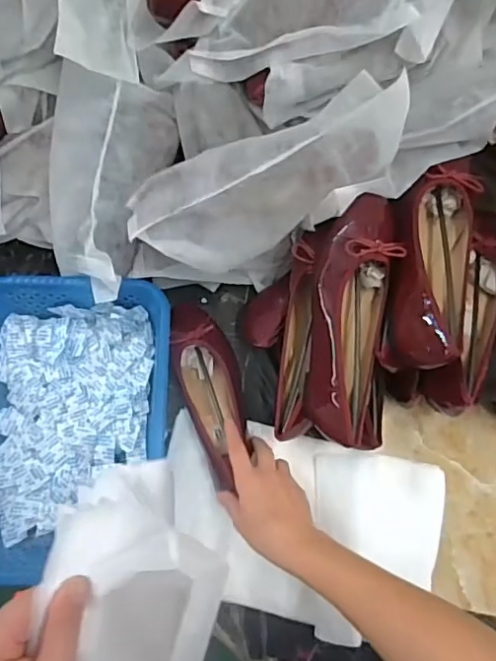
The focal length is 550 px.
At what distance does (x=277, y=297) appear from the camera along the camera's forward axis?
0.676m

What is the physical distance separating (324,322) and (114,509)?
313 mm

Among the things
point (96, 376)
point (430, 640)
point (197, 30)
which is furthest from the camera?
point (96, 376)

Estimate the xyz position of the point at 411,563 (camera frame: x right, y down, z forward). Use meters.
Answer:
(0.180, 0.257, 0.599)

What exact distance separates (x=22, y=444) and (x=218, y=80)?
18.66 inches

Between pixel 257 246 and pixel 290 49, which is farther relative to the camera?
pixel 257 246

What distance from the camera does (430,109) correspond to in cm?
54.8

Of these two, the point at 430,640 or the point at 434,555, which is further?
the point at 434,555

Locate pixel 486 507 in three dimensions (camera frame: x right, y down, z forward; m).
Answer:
(0.279, 0.208, 0.640)

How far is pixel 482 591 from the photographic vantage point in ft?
2.020

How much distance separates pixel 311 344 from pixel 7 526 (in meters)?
0.413

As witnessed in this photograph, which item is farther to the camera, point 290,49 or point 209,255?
point 209,255

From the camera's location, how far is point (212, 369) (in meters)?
0.666

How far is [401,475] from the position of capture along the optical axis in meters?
0.623

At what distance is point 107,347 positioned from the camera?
689 mm

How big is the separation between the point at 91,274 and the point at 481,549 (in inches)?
21.45

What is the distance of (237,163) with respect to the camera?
1.787 feet

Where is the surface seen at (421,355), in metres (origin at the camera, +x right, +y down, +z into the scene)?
(0.172, 0.025, 0.546)

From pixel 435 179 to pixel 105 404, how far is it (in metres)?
0.456

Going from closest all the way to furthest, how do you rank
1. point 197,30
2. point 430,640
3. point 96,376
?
point 430,640 → point 197,30 → point 96,376

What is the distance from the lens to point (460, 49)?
1.952 feet

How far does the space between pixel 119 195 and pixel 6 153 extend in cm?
13.1

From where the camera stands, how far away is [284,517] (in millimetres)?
517
